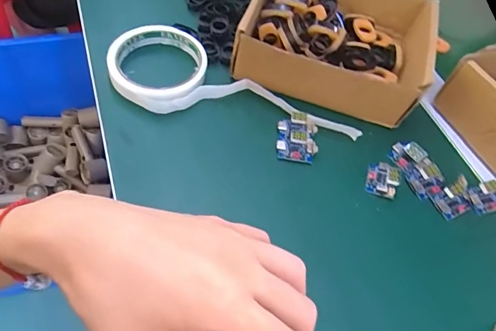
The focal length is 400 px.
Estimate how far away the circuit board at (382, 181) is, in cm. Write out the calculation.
Opposite edges: (383, 161), (383, 198)
Physical size ≈ 3.0 cm
Size in the image = 198 − 161 = 37 px
Depth = focal length × physical size ÷ size in the image = 400 × 3.0 ÷ 37 = 32.4 cm
